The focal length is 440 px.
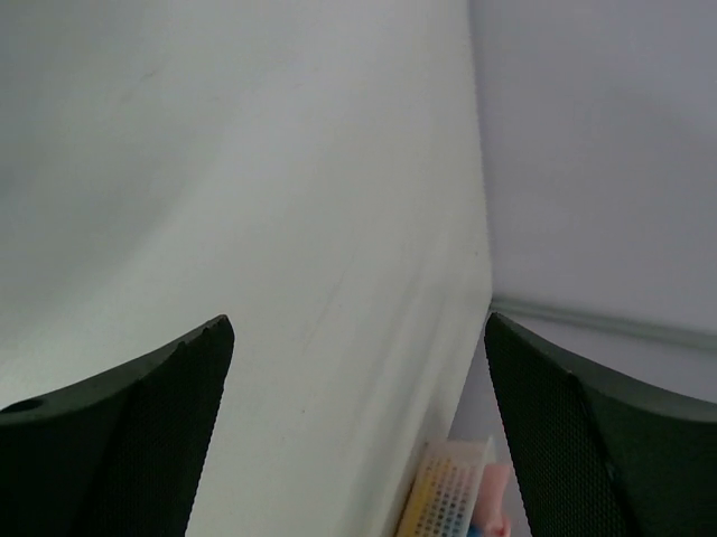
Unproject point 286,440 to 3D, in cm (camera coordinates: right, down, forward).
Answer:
(-6.4, 14.1, 36.6)

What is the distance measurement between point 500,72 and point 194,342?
26.42 inches

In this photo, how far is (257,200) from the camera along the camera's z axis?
284 millimetres

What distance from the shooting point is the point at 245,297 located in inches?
11.48

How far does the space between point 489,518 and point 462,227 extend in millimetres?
463

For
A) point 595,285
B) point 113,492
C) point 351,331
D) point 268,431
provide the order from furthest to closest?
point 595,285 > point 351,331 > point 268,431 > point 113,492

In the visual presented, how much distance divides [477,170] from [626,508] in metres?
0.667

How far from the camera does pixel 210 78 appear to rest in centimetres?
23.5

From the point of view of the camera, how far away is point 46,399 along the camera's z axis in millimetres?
79

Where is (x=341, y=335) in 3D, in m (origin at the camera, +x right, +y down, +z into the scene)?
(-0.020, 0.059, 0.414)

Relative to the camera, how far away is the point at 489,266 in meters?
0.896

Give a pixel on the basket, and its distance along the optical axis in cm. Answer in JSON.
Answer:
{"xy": [449, 492], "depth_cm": 68.3}

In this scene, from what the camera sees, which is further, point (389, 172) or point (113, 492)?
point (389, 172)

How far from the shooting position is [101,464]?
0.075m

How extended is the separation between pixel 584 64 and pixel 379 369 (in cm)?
49.6

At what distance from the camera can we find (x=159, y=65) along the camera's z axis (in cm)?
20.9

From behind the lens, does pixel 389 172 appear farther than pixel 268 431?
Yes

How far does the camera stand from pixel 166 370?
0.327 feet
